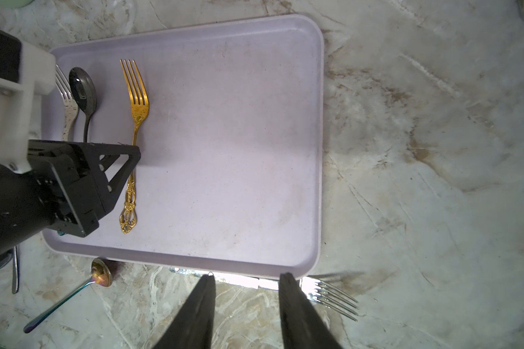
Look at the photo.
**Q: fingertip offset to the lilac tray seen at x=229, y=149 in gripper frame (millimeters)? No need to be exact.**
left: 24mm, up: 3mm and forward: 162mm

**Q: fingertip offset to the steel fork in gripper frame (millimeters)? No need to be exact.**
right: 91mm, down: 126mm and forward: 78mm

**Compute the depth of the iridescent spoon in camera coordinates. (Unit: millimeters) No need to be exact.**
266mm

